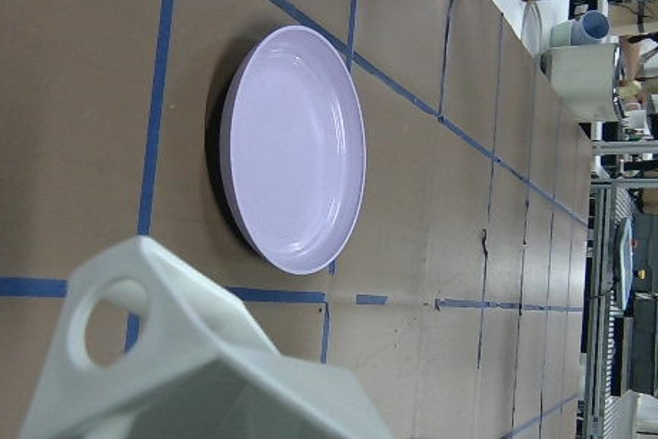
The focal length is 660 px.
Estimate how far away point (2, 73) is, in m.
0.332
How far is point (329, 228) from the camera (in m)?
0.596
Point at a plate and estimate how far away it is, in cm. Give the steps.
Pixel: (293, 129)
Opposite edges: (293, 26), (293, 272)
Apparent size = 272 - 26 = 246 px
Actual size: about 19.2 cm
Depth = focal length * actual size / apparent size = 660 * 19.2 / 246 = 51.5 cm
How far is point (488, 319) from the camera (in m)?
1.087
